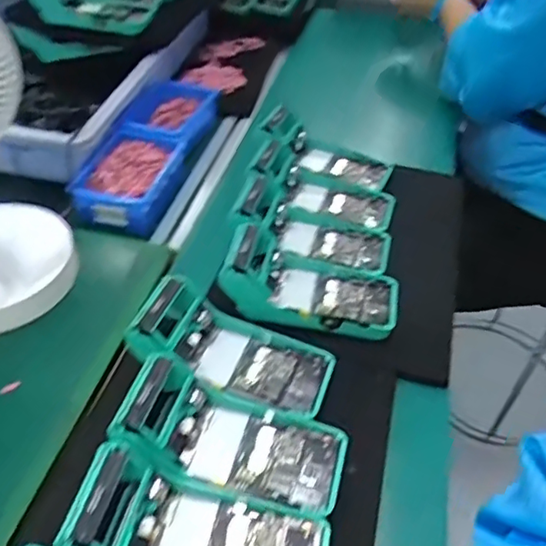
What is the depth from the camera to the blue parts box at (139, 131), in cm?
73.7
